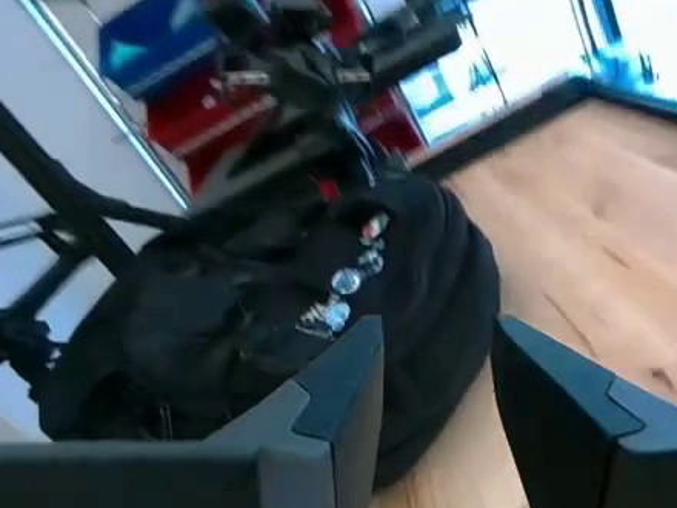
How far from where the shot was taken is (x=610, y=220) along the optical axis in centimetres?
43.5

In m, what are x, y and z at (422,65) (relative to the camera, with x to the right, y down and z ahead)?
(0.175, -0.390, 1.010)

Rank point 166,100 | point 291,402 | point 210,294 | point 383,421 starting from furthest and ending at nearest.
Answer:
point 166,100, point 210,294, point 383,421, point 291,402

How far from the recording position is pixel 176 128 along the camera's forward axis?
93.90 inches

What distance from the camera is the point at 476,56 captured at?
110.72 inches

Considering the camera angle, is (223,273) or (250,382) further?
(223,273)

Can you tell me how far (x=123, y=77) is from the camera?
2310mm

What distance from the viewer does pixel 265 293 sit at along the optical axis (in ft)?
1.409

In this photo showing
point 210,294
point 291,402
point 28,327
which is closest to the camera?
point 291,402

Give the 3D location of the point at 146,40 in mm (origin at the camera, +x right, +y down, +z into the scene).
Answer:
(-855, -962, 2337)

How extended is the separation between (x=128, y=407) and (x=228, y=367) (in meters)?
0.130

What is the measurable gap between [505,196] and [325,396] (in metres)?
0.553

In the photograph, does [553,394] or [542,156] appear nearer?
[553,394]

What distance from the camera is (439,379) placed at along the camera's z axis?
1.090ft

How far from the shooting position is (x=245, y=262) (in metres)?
0.485

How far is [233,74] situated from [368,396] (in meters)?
0.541

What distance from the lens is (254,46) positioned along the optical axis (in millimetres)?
588

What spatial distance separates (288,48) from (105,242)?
390 millimetres

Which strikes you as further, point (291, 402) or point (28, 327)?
point (28, 327)

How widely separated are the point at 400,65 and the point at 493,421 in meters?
0.845

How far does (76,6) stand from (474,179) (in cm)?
250.5

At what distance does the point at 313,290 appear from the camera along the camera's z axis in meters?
0.421

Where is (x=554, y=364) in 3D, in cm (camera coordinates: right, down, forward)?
(3.4, 1.7, 7.5)
